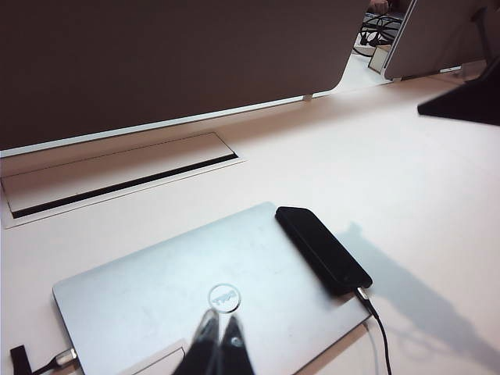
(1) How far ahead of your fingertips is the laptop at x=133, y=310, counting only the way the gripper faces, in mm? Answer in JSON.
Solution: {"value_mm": 216}
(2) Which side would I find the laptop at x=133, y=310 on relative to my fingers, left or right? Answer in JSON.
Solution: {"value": "left"}
